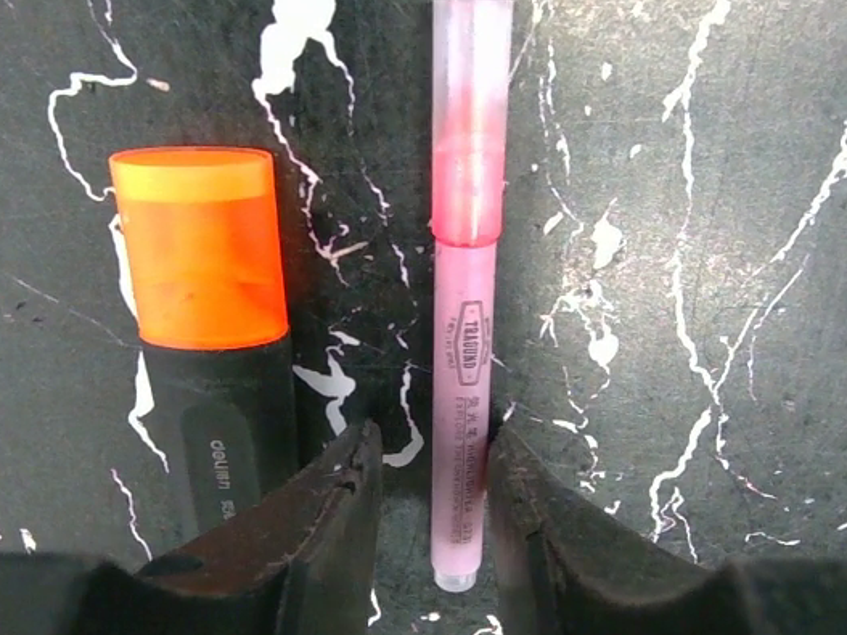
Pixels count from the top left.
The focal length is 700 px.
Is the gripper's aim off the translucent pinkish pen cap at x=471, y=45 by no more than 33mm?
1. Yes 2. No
2. No
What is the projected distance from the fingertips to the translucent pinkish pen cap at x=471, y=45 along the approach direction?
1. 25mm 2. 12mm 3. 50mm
1. 25mm
